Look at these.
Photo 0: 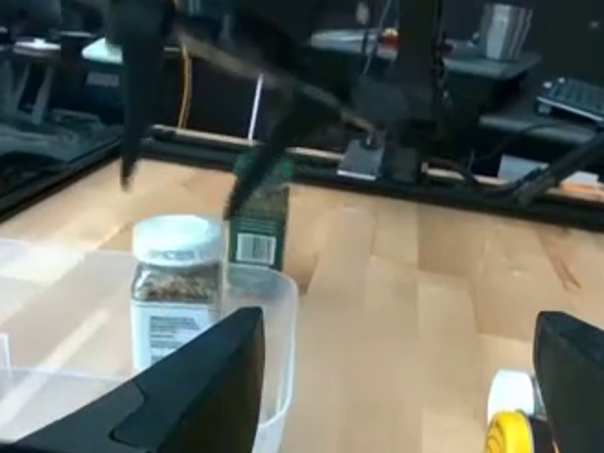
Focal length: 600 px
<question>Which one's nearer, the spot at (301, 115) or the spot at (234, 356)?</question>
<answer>spot at (234, 356)</answer>
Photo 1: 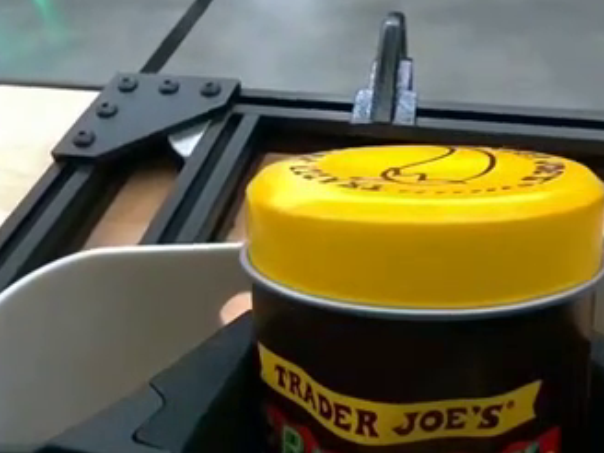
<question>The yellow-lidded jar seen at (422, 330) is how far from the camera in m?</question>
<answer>0.067</answer>
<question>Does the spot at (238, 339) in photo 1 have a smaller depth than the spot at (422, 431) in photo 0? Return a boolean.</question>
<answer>true</answer>
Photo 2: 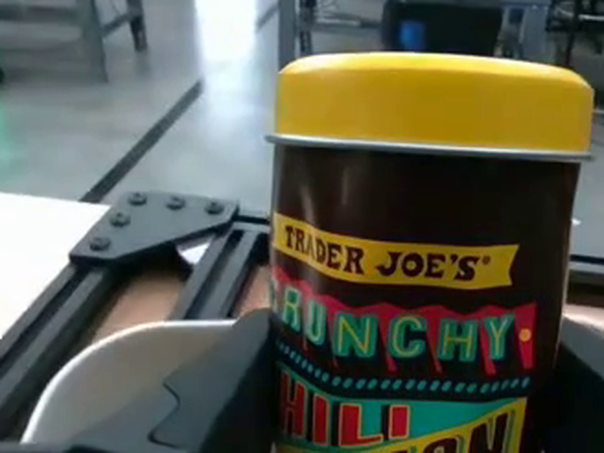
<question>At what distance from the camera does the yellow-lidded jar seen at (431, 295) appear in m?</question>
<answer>0.075</answer>
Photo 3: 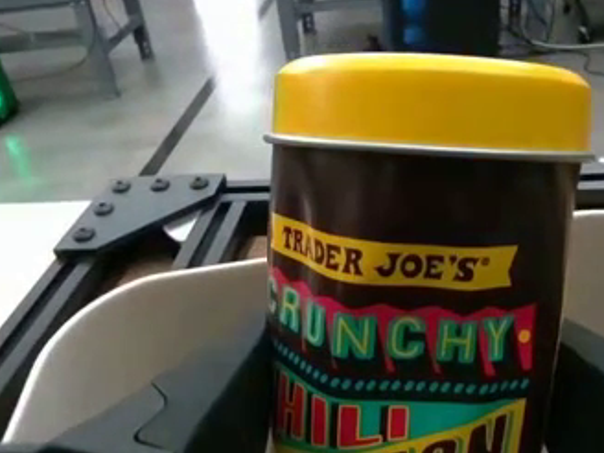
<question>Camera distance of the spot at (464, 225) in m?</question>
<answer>0.075</answer>
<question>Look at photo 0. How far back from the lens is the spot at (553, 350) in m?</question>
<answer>0.095</answer>
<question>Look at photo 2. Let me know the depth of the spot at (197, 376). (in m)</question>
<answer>0.077</answer>
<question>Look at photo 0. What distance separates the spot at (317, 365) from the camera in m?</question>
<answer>0.402</answer>
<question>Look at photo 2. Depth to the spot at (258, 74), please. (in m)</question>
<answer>3.469</answer>
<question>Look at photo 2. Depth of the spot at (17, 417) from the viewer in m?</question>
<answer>0.212</answer>
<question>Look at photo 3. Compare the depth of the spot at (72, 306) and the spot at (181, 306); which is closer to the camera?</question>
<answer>spot at (181, 306)</answer>
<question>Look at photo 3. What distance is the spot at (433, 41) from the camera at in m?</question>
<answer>2.894</answer>
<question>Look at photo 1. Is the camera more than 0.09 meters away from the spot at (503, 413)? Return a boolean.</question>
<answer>false</answer>
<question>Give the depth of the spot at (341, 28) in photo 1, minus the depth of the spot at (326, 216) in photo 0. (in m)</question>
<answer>1.672</answer>
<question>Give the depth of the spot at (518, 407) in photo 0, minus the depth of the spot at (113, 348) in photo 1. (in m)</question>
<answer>0.192</answer>
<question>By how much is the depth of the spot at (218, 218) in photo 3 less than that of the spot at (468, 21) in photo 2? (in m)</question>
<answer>2.503</answer>
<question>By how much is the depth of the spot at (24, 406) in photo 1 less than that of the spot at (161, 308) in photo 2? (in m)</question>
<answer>0.142</answer>
